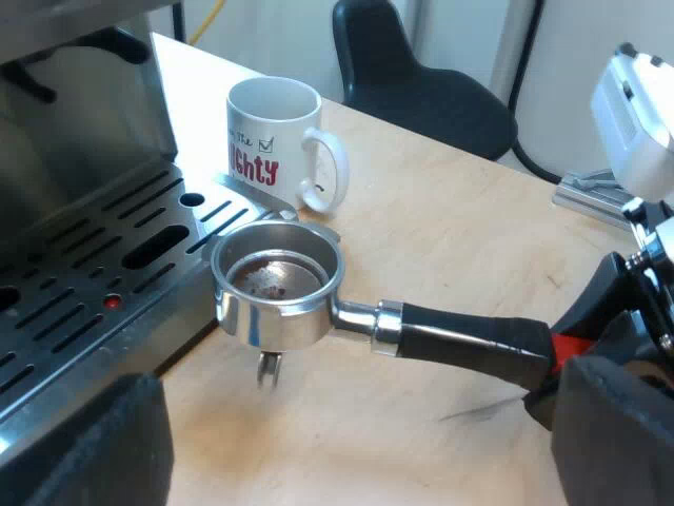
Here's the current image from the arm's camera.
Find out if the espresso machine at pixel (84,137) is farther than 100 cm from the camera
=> No
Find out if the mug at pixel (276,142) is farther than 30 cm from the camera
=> Yes
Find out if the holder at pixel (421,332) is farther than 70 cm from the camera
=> No
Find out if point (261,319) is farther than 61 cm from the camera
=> No
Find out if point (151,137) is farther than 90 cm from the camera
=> No
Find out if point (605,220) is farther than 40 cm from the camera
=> Yes
